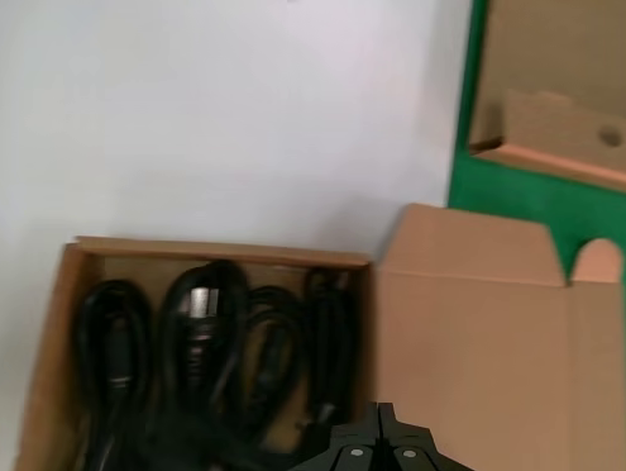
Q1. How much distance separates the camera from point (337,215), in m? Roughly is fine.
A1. 0.36m

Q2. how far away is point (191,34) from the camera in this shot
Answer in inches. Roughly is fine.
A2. 15in

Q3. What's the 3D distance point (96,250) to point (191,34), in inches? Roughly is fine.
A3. 7in

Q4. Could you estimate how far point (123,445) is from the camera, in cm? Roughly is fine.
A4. 31cm

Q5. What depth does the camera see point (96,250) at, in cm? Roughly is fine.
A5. 31cm

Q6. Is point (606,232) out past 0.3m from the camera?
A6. yes

